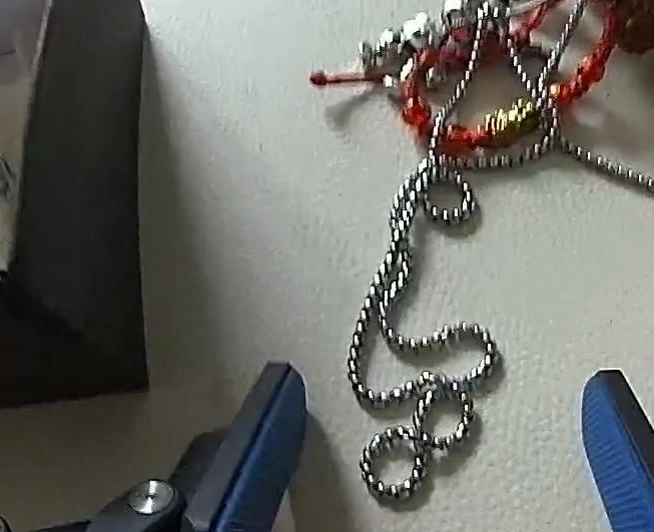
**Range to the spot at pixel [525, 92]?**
Roughly 15.3 cm.

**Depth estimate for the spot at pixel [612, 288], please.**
Somewhere near 13.0 cm.

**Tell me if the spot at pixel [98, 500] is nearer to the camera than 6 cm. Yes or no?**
no

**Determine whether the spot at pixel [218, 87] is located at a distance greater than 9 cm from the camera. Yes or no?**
yes

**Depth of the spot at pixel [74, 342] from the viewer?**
About 10.0 cm from the camera.

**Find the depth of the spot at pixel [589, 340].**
That's 12.6 cm.

